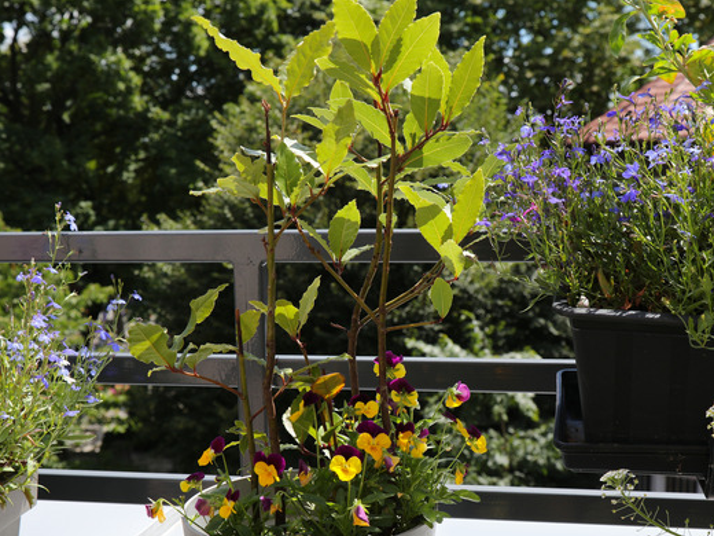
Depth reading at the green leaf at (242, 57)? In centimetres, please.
101.7 cm
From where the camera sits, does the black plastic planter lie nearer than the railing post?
yes
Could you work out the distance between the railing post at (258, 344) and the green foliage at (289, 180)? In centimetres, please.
61.4 cm
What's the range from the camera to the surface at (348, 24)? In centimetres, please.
100.0 cm
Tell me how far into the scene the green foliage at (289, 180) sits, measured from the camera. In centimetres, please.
107.8 cm
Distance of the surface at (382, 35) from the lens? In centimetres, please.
101.0 cm
